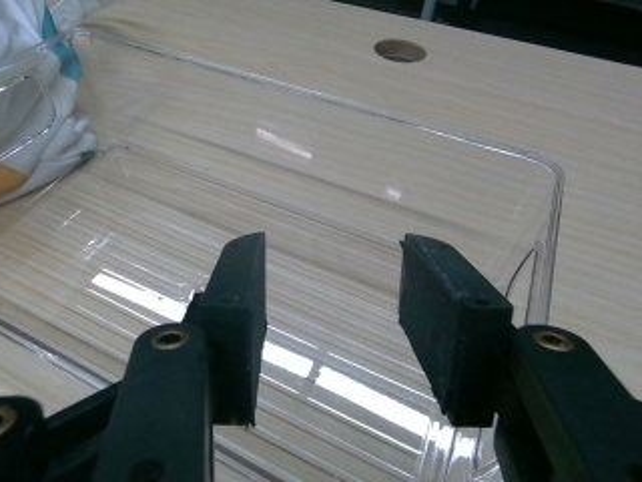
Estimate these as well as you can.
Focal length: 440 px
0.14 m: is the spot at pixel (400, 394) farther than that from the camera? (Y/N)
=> Y
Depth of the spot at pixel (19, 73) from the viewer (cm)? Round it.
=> 22
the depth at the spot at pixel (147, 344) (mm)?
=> 67
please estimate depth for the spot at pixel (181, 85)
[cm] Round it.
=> 35
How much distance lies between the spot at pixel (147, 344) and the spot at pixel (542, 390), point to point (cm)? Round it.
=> 6
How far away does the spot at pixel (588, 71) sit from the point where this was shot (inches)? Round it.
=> 16
